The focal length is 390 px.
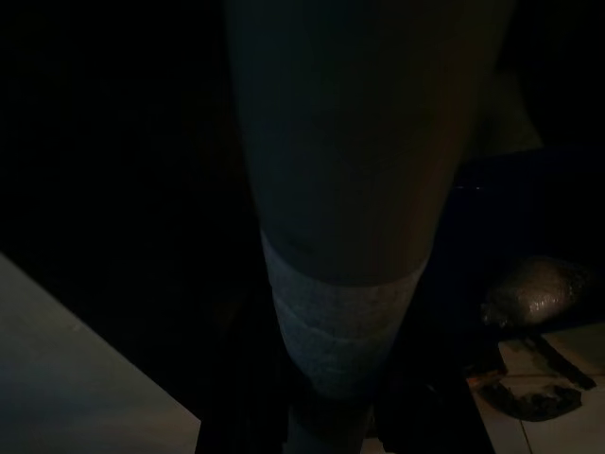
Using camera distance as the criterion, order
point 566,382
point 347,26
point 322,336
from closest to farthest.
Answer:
point 347,26 → point 322,336 → point 566,382

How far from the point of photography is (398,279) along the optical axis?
0.054m

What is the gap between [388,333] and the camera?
6.2 cm

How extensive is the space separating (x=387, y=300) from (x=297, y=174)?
0.071ft

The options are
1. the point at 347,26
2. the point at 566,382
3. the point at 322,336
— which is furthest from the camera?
the point at 566,382

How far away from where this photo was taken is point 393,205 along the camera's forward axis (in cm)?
4.9

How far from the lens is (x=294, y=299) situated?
0.058m

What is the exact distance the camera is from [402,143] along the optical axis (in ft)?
0.144

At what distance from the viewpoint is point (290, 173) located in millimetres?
50

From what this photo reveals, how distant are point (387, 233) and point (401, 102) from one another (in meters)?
0.017

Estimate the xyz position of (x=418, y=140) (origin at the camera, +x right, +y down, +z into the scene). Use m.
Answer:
(0.012, -0.010, 0.044)

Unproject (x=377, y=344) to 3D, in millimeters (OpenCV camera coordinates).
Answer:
(11, 19, 63)

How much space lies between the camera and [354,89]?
0.137 feet

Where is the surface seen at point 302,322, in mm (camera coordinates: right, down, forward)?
(-1, 15, 60)

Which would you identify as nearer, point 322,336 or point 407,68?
point 407,68

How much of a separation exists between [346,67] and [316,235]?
2.1 cm

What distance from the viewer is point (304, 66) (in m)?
0.042

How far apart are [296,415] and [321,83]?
0.067 meters

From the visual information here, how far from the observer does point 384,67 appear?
4.0 centimetres

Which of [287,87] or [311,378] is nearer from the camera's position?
[287,87]

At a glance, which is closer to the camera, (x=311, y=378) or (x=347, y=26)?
(x=347, y=26)
